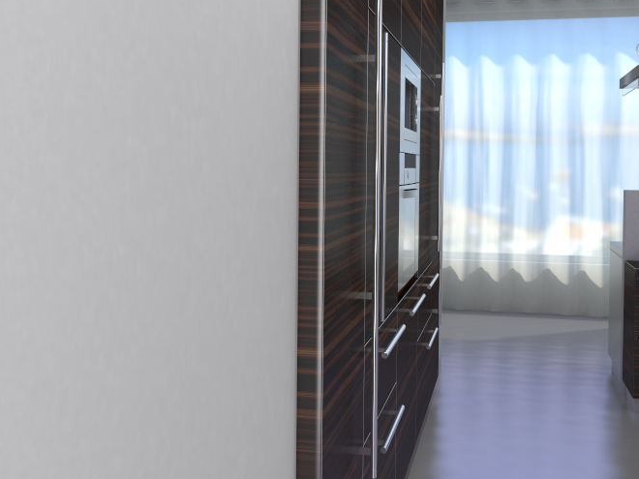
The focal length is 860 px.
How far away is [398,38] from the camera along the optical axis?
320cm

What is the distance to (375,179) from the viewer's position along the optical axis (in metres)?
2.46

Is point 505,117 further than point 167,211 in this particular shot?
Yes

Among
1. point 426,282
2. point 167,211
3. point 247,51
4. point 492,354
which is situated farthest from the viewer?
point 492,354

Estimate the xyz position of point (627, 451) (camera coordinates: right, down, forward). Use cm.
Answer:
(156, 107, 448)

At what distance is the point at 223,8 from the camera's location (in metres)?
1.41

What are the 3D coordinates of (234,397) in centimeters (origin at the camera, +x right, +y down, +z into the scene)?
(-15, 28, 154)

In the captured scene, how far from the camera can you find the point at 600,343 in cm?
722

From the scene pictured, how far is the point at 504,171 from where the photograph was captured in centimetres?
850

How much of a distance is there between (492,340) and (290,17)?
577cm

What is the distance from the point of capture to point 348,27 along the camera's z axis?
7.17ft

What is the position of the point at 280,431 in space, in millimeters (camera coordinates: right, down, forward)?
(-85, 410, 1870)

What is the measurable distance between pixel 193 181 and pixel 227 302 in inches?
10.6

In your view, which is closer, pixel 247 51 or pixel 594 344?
pixel 247 51

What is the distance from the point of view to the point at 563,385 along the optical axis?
5.79 metres

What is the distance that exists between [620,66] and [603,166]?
98cm

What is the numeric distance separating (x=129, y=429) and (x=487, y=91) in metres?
7.84

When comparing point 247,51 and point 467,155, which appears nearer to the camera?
point 247,51

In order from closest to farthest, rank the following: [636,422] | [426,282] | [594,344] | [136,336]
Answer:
[136,336] < [426,282] < [636,422] < [594,344]

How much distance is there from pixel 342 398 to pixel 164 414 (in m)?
1.07

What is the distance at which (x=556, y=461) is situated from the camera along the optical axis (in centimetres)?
432

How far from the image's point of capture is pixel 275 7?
1.72 meters

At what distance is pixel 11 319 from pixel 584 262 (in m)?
8.17
